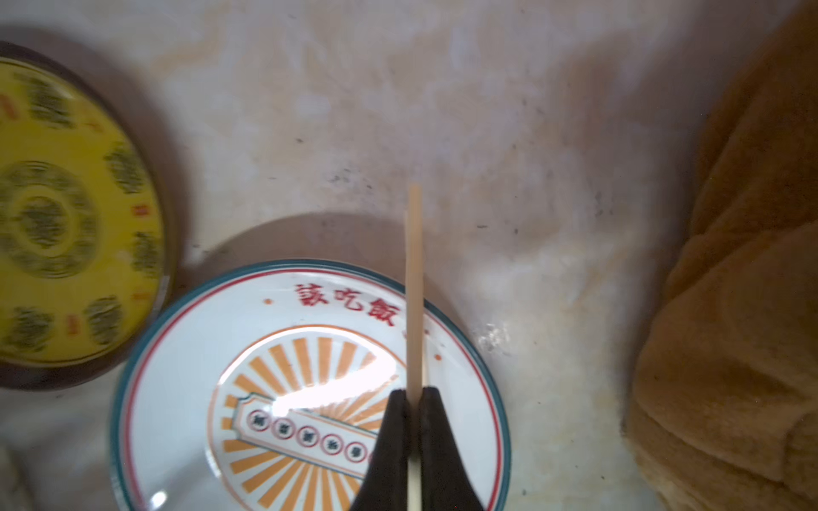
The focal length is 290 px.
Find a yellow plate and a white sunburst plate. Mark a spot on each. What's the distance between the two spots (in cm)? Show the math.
Yellow plate: pixel (83, 261), depth: about 15.2 cm
White sunburst plate: pixel (265, 369), depth: about 16.0 cm
Gap across the image: about 10.9 cm
Depth gap = 16.0 - 15.2 = 0.8 cm
Straight-line distance = sqrt(gap across the image^2 + depth gap^2) = sqrt(10.9^2 + 0.8^2) = 10.9 cm
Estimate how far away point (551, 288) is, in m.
0.161
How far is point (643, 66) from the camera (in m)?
0.147
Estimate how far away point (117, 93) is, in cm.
14.4
